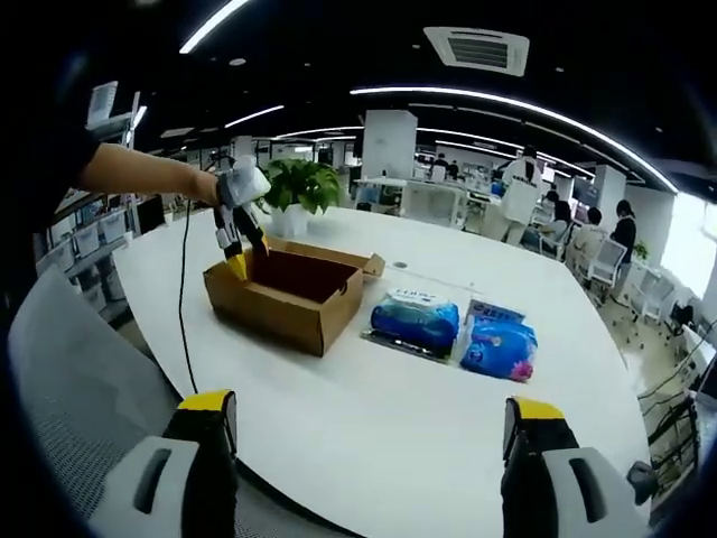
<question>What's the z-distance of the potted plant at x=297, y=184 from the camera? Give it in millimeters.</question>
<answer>I'd say 727 millimeters.</answer>
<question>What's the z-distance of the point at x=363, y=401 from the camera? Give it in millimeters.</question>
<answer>I'd say 290 millimeters.</answer>
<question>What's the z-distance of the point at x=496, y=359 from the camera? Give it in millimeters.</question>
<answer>I'd say 326 millimeters.</answer>
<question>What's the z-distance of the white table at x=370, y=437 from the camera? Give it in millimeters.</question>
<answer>I'd say 243 millimeters.</answer>
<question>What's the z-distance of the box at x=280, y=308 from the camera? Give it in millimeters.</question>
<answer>I'd say 335 millimeters.</answer>
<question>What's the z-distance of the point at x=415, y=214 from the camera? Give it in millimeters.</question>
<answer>I'd say 2022 millimeters.</answer>
